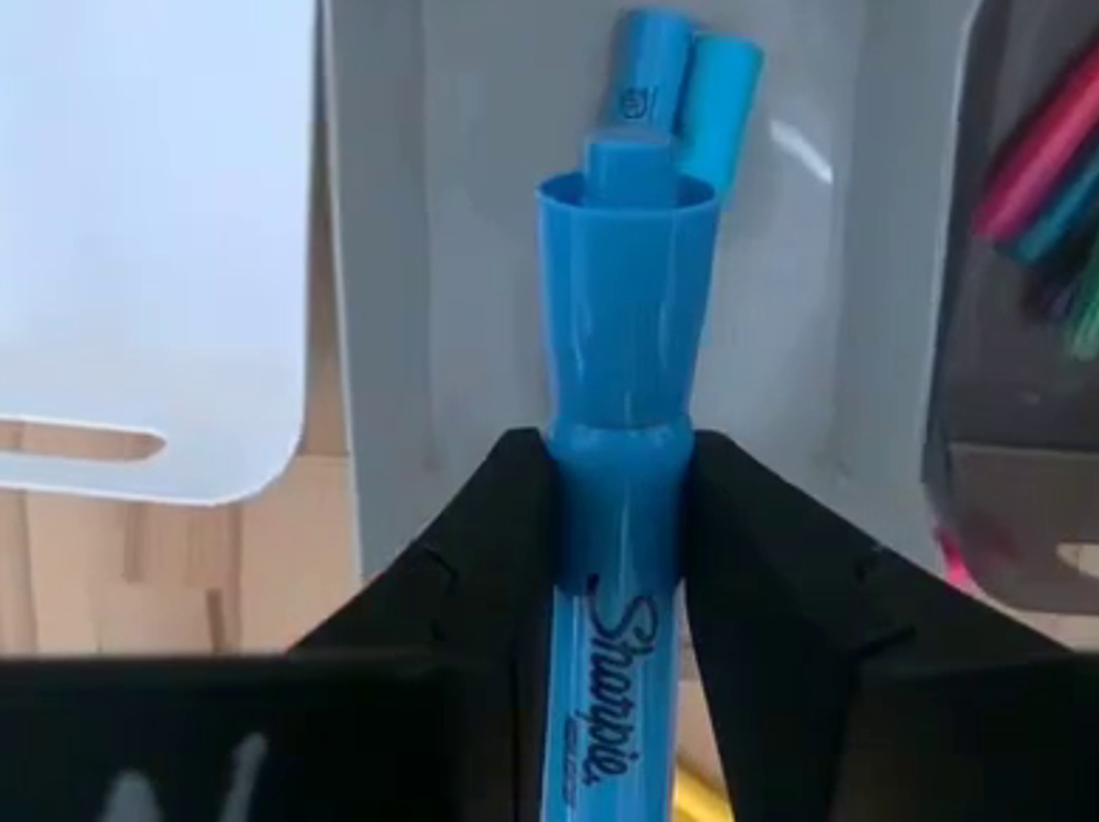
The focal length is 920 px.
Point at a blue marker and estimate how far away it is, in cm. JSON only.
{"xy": [654, 43], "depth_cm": 23.6}
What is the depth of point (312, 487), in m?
0.291
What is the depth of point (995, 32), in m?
0.249
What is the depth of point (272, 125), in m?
0.258
